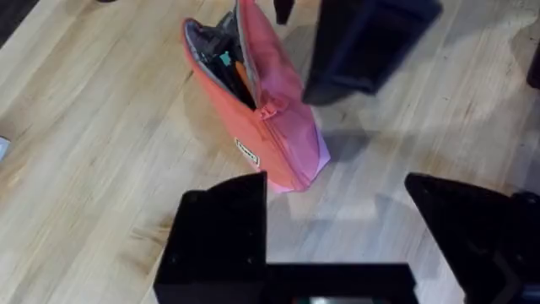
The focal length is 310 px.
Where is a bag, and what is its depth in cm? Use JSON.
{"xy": [250, 80], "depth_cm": 31.5}
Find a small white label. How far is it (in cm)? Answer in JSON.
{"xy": [242, 148], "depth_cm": 33.7}
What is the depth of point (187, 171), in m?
0.378
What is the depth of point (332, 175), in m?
0.353
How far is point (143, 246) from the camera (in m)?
0.358
